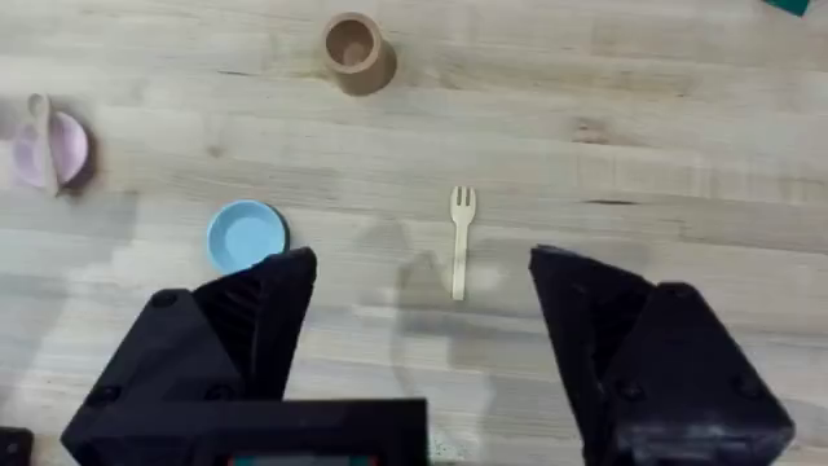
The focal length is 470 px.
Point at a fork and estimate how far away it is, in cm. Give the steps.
Location: (461, 238)
Opposite edges: (463, 187), (463, 299)
Apparent size = 299 − 187 = 112 px
Real size ≈ 11.2 cm
Distance = focal length × real size ÷ apparent size = 470 × 11.2 ÷ 112 = 47.0 cm
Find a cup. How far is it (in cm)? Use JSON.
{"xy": [355, 48], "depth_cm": 46.7}
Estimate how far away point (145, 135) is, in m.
0.49
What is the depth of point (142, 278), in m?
0.48
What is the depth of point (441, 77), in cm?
48.7
